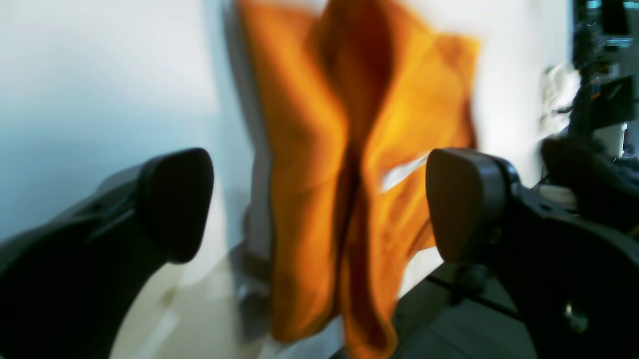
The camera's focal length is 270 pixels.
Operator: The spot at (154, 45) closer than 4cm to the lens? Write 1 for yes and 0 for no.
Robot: 0
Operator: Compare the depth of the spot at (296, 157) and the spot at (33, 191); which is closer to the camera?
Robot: spot at (33, 191)
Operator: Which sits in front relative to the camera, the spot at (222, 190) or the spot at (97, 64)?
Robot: spot at (97, 64)
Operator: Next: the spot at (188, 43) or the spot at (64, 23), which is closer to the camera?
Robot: spot at (64, 23)
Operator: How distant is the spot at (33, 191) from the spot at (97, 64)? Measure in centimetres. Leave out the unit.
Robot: 4.7
